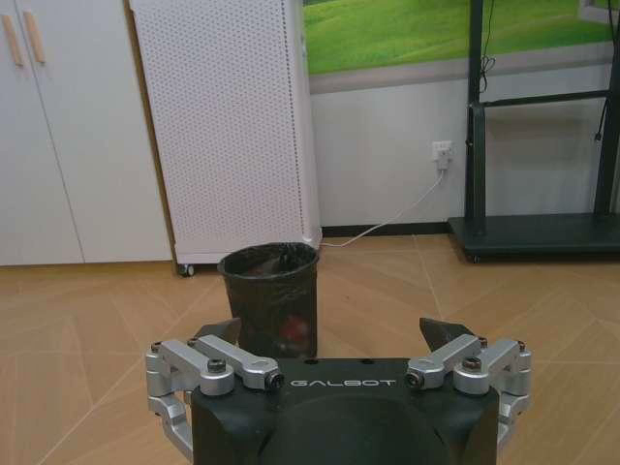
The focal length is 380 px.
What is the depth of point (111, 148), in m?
1.43
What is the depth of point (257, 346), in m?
0.87
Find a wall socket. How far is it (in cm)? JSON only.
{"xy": [443, 151], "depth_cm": 170.9}
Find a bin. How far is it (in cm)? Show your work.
Position in the image: (269, 299)
Edge pixels: (229, 300), (316, 300)
Apparent size = 316 - 229 = 87 px
Real size ~ 19.6 cm
Distance = focal length * real size / apparent size = 380 * 19.6 / 87 = 85.6 cm
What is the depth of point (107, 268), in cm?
170.6
